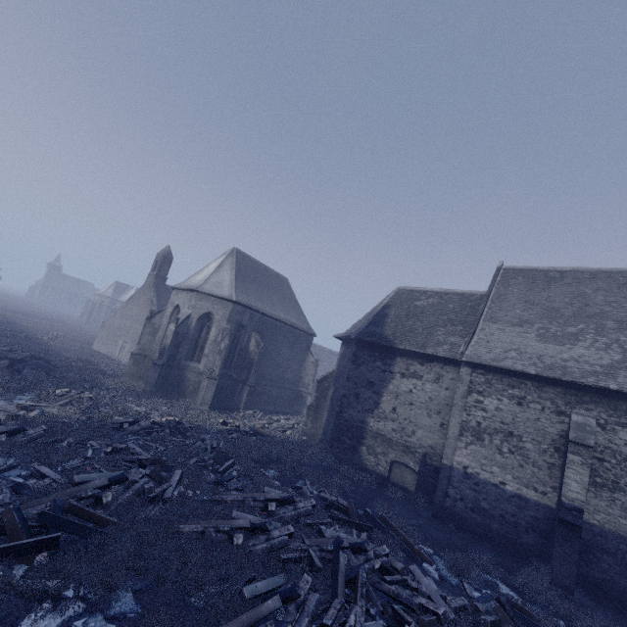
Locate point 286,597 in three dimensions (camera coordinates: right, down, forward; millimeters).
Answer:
(-499, 5255, 5809)

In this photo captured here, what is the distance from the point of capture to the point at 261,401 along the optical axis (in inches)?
989

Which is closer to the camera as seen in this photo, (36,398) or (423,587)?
(423,587)

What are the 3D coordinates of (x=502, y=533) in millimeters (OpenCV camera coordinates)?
(7233, 8435, 12023)

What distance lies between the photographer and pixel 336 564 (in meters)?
7.17

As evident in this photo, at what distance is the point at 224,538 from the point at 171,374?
15373mm

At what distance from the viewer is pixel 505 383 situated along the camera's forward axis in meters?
13.4

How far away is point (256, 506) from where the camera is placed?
9.15 meters

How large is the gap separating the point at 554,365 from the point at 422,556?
8837 millimetres

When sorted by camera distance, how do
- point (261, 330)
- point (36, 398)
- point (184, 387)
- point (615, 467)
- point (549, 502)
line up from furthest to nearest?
1. point (261, 330)
2. point (184, 387)
3. point (36, 398)
4. point (549, 502)
5. point (615, 467)

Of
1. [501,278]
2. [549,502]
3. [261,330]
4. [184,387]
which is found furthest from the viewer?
[261,330]

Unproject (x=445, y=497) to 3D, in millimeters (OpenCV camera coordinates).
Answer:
(5648, 7874, 13438)

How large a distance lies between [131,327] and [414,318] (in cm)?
2878

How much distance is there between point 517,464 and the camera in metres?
12.4

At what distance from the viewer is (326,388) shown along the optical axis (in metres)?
21.4

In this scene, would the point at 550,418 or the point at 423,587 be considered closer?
the point at 423,587

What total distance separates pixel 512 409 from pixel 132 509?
1378cm

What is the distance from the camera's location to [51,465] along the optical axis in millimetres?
8555

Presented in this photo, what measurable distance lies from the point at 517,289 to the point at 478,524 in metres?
11.4

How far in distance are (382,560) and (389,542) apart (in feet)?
5.76

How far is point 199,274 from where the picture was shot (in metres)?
23.5

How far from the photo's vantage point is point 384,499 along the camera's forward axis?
14102 mm

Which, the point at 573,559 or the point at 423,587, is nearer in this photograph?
the point at 423,587
